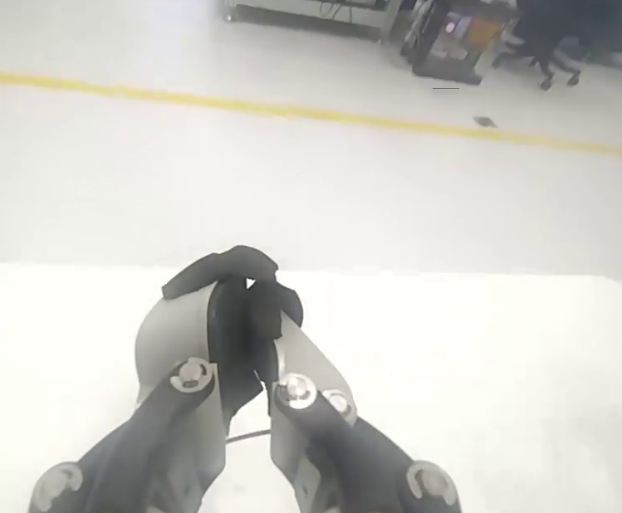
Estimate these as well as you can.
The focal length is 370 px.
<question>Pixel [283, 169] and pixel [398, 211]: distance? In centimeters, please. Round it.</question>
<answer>55</answer>
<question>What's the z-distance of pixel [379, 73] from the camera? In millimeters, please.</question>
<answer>2740</answer>
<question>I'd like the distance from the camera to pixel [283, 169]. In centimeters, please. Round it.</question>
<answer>176</answer>
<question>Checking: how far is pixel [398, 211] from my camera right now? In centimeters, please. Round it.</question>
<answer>176</answer>
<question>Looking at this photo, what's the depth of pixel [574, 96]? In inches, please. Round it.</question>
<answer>128</answer>
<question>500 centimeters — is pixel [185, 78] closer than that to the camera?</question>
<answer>Yes.</answer>
